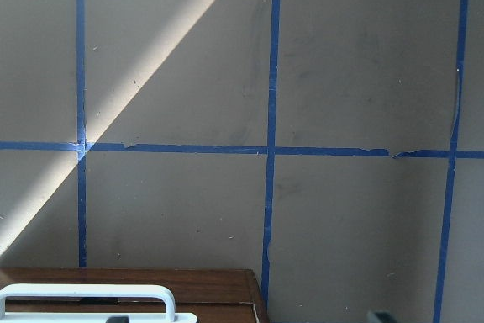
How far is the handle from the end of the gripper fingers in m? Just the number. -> 0.271
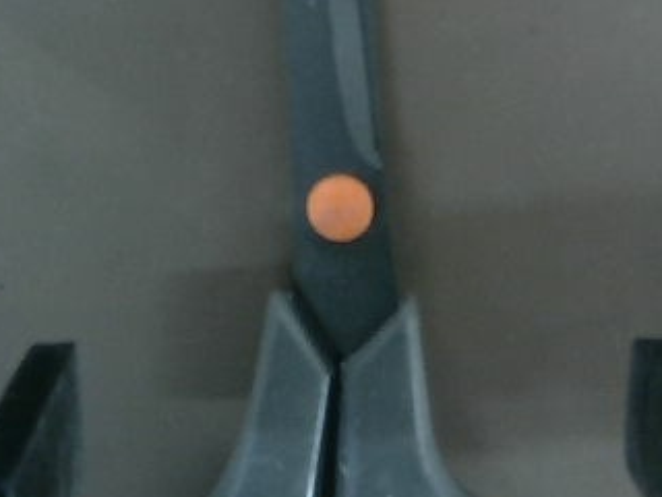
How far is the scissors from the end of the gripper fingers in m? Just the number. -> 0.021
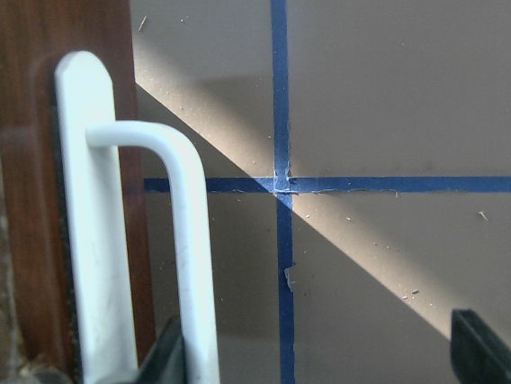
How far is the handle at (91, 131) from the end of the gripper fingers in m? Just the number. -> 0.105
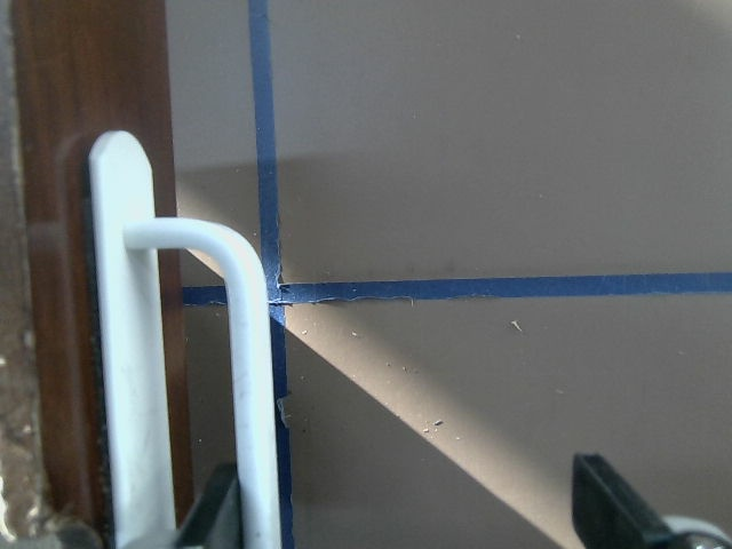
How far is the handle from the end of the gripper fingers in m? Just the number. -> 0.103
